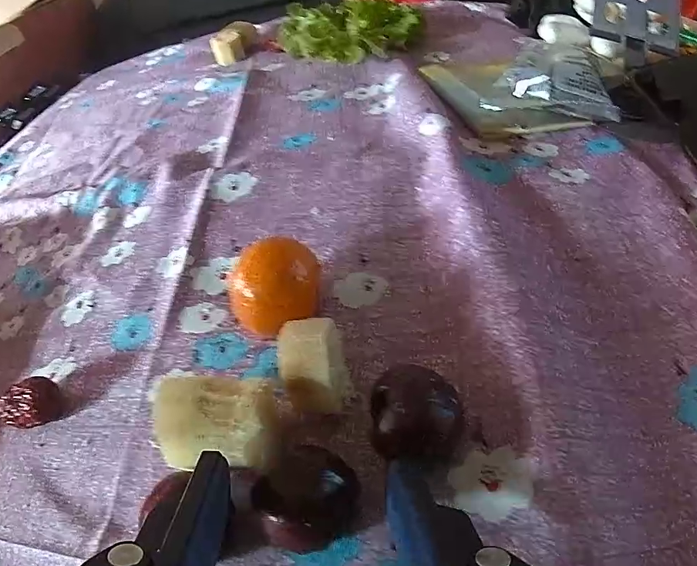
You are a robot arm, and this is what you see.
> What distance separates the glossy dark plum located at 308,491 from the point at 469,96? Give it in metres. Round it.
0.25 meters
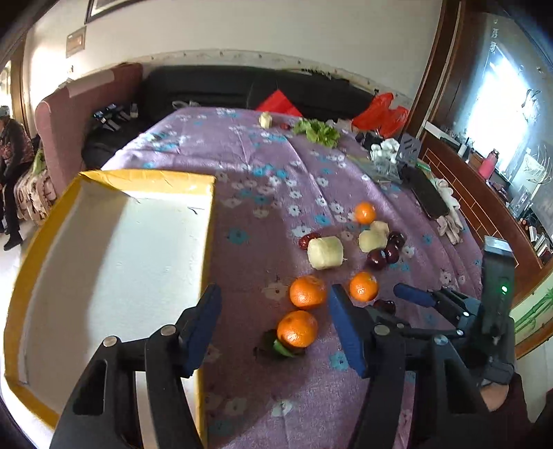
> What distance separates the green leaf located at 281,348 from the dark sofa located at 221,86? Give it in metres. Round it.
1.51 meters
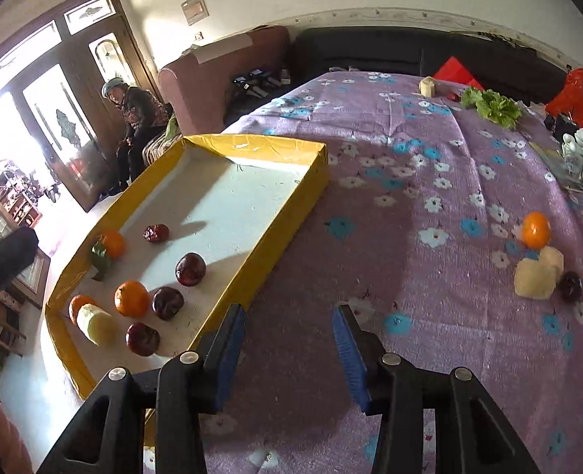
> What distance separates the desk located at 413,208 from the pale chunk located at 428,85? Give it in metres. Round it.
0.35 meters
